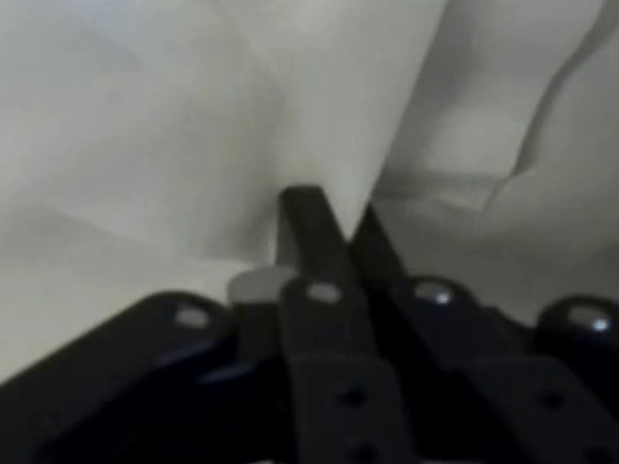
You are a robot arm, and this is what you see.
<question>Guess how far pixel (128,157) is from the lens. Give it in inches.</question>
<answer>6 inches</answer>
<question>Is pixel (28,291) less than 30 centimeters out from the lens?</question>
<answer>yes</answer>
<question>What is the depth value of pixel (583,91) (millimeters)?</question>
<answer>161 millimeters</answer>
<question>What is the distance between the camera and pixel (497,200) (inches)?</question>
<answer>7 inches</answer>
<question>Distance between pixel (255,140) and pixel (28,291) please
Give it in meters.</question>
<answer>0.05 meters</answer>
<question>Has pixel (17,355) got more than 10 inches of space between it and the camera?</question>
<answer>no</answer>
